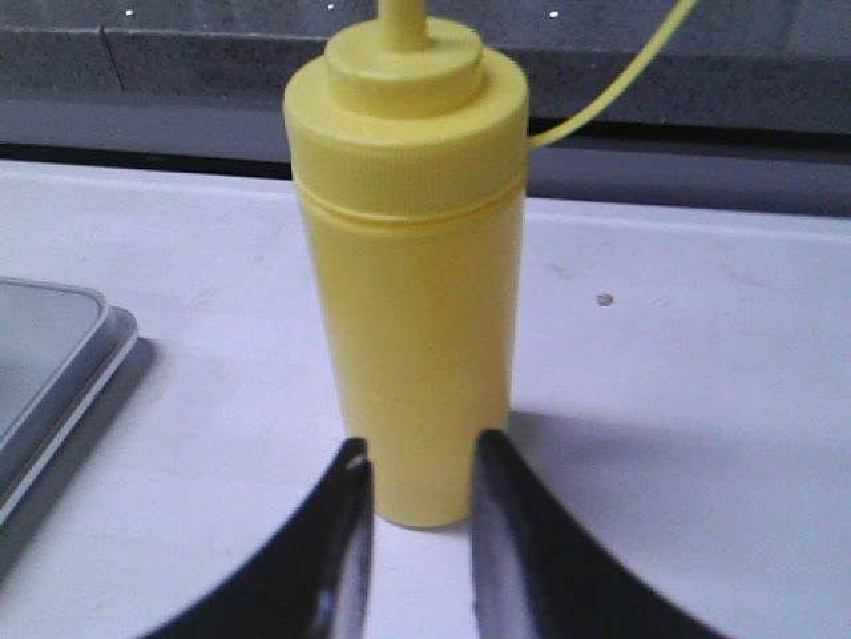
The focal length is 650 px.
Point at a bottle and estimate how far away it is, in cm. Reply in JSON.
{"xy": [406, 119], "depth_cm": 14.6}
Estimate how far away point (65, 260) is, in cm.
39.2
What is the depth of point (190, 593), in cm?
24.8
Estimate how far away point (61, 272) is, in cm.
38.4
